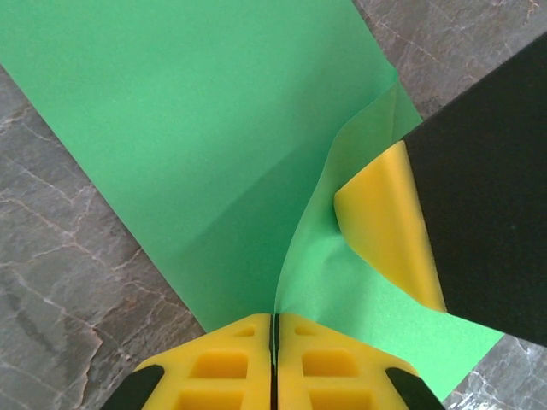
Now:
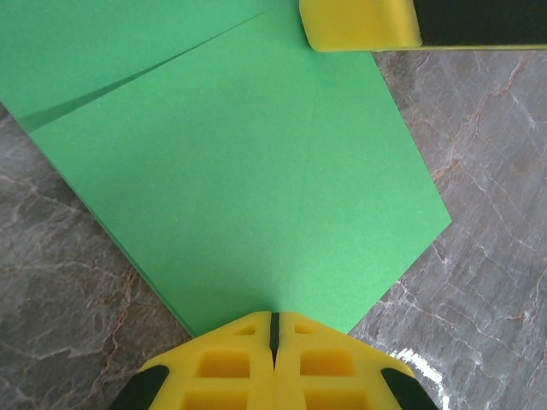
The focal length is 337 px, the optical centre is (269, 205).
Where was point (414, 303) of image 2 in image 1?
[494, 395]
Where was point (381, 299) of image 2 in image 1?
[457, 389]
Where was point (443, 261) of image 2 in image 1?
[525, 352]
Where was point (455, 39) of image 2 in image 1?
moved
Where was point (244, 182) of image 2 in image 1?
[331, 284]
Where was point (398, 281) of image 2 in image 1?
[476, 372]
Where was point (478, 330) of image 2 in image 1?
out of view
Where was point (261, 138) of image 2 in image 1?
[346, 244]
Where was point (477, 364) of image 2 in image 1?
out of view
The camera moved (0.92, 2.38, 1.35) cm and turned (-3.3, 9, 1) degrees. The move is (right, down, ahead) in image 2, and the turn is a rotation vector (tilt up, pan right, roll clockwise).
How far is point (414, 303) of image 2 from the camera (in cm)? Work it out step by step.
In image 1: (494, 395)
Lens distortion: small
Without the rotation = (494, 395) rotated by (3.3, -9, -1) degrees = (422, 353)
Shift in y = 353 - 303 = 50 px
Pixels from centre = 353 - 205 = 148 px
Depth = (focal length · move down - pixels from centre · move ahead) / shift = (337 · 2.38 - 148 · 1.35) / 50 = (802.06 - 199.8) / 50 = 602.26 / 50 = 12.0 cm
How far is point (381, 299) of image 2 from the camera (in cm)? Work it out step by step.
In image 1: (457, 389)
Lens distortion: small
Without the rotation = (457, 389) rotated by (3.3, -9, -1) degrees = (391, 350)
Shift in y = 350 - 299 = 51 px
Pixels from centre = 350 - 205 = 145 px
Depth = (focal length · move down - pixels from centre · move ahead) / shift = (337 · 2.38 - 145 · 1.35) / 51 = (802.06 - 195.75) / 51 = 606.31 / 51 = 11.9 cm
